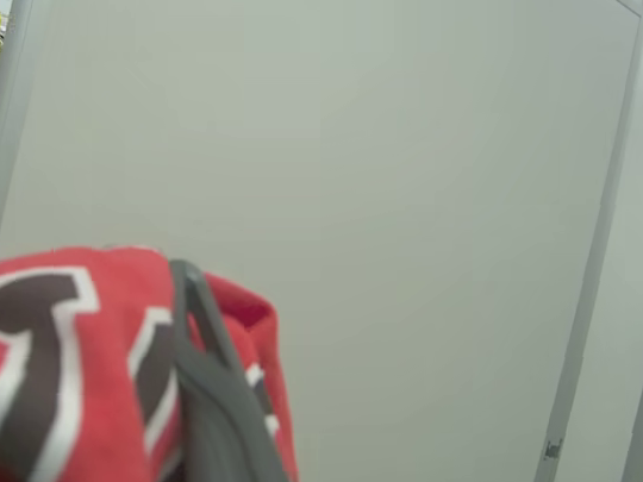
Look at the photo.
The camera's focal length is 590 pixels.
I need the actual distance from pixel (x=416, y=73) to pixel (x=588, y=49), not the on-screen one. Measure in centimetres. No need to be exact.
approx. 40 centimeters
Can you tell how far pixel (x=311, y=217) is from the camera, in centimetres? No need to be exact.
approx. 74 centimeters
depth from camera for pixel (x=142, y=126)
Measure in centimetres. No need to be exact.
approx. 58 centimeters
how far is pixel (x=142, y=126) from pixel (x=543, y=324) in real life
Measure in centimetres. No need to be exact.
approx. 77 centimeters
How much is the distance from pixel (x=560, y=105) to pixel (x=311, y=217), in centimetres? No need to be exact.
approx. 52 centimeters
Which is nearest the camera out of pixel (x=416, y=73) and pixel (x=588, y=49)?
pixel (x=416, y=73)
